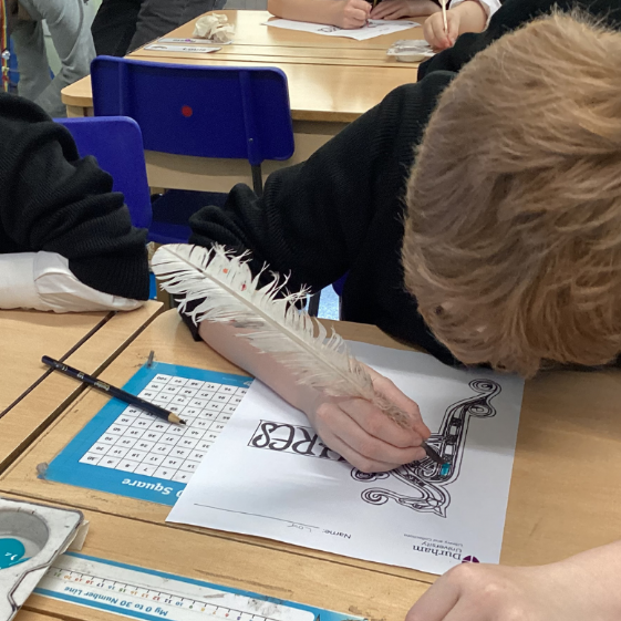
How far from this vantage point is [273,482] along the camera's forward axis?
78 centimetres

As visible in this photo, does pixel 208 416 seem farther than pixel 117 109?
No

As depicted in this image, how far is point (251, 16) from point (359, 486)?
2.90 metres

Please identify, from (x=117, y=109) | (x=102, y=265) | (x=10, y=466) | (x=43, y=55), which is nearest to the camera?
(x=10, y=466)

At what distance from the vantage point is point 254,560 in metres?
0.67

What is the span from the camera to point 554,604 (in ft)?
1.91

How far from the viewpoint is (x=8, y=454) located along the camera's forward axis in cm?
82

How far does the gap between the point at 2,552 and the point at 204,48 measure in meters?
2.32

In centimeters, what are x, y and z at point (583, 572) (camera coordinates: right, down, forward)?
(24, 23, 62)

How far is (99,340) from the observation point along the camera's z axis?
1051mm

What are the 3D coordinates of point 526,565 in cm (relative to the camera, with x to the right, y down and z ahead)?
(20, 23, 66)

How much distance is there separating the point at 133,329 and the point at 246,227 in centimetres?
23

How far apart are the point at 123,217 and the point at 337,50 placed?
5.49 feet

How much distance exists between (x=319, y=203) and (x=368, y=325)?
19 cm

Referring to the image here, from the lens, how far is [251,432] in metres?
0.87

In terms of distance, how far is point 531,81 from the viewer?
628mm

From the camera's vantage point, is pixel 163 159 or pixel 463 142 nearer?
pixel 463 142

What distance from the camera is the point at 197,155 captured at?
2.09m

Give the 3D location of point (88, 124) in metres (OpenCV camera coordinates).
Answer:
(-0.45, -0.38, 1.55)

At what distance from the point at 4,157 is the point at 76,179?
11 cm

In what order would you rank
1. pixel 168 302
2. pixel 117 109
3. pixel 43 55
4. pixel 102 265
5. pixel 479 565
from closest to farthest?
pixel 479 565 → pixel 102 265 → pixel 168 302 → pixel 117 109 → pixel 43 55

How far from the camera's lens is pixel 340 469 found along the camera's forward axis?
799mm

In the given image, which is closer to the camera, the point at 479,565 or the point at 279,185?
the point at 479,565
